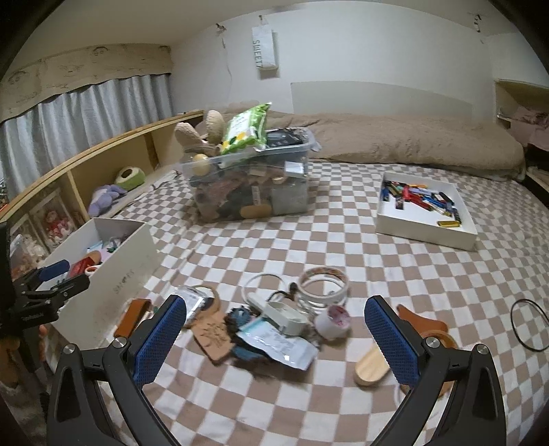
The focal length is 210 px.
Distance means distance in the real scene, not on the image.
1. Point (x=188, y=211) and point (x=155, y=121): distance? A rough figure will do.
Approx. 94 cm
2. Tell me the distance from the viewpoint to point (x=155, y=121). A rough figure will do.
Approx. 109 cm
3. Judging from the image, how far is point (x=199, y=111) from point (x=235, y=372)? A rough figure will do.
Approx. 138 cm
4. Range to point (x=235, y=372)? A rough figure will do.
Approx. 24 cm
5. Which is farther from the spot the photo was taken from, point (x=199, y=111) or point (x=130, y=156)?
Point (x=199, y=111)
